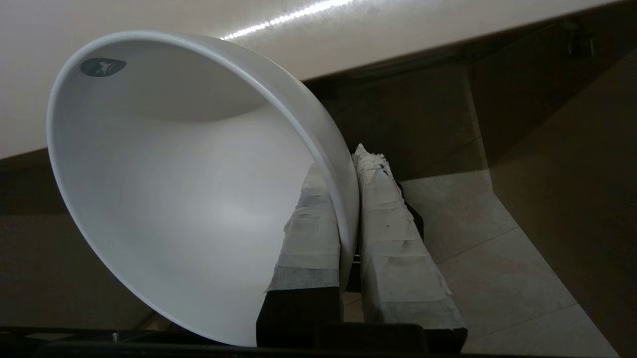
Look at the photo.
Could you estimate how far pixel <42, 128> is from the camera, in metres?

0.275 m.

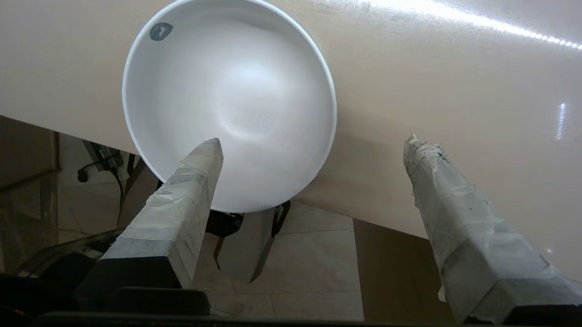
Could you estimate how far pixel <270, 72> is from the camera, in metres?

0.173 m.

